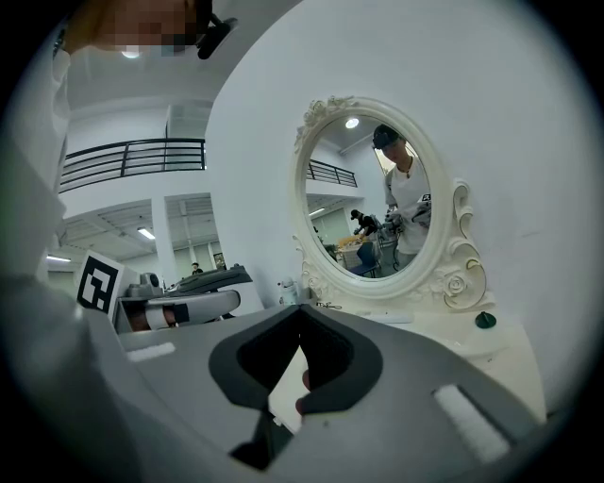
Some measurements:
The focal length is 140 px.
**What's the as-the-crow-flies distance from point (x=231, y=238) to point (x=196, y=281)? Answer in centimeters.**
79.4cm

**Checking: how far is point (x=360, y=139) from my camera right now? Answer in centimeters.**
37.8cm

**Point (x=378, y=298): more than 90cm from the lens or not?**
No

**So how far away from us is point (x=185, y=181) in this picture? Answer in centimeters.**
188.2cm

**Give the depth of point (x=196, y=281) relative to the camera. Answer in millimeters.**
726mm

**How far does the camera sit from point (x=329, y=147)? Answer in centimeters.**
46.1cm

